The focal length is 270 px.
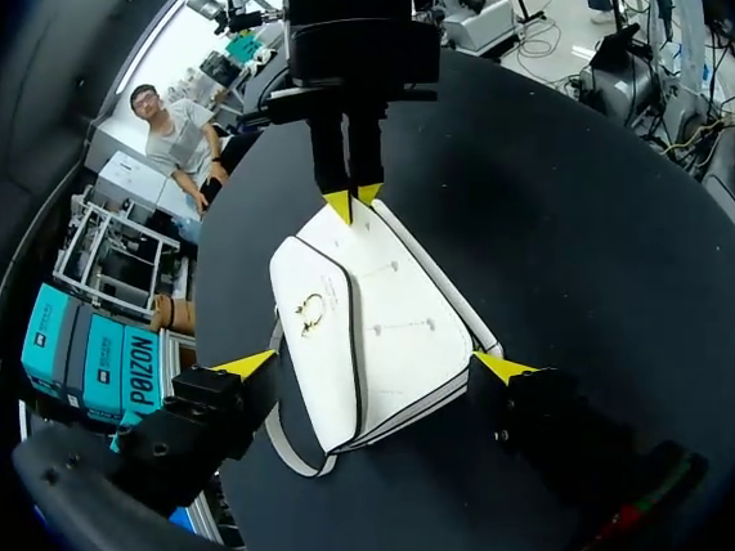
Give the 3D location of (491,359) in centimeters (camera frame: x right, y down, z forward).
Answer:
(4.8, 3.3, 9.5)

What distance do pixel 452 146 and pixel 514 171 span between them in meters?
0.072

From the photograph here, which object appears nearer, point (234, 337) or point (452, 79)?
point (452, 79)

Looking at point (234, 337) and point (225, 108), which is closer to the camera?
point (234, 337)

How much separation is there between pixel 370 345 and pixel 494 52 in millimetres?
1902

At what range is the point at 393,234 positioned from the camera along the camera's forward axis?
0.178 m

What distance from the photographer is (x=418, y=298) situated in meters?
0.147

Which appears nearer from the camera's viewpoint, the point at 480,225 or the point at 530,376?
the point at 530,376

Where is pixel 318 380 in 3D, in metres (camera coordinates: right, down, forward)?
(-0.034, 0.072, 0.175)

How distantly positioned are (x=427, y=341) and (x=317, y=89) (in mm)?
158

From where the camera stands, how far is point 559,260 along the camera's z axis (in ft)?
0.494

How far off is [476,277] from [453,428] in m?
0.110

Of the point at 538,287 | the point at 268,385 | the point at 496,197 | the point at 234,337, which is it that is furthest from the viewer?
the point at 234,337

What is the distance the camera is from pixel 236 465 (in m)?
0.296

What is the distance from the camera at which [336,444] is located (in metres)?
0.146

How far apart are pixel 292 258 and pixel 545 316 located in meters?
0.214

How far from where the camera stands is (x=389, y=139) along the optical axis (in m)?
0.290

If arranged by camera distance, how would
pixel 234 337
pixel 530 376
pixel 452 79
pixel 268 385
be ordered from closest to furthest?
pixel 530 376
pixel 268 385
pixel 452 79
pixel 234 337

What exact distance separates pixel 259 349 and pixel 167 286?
371.8 cm

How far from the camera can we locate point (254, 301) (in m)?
0.363

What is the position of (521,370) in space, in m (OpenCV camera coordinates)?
(0.056, 0.035, 0.084)

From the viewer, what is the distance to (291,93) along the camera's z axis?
132mm

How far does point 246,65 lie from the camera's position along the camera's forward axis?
3055 millimetres
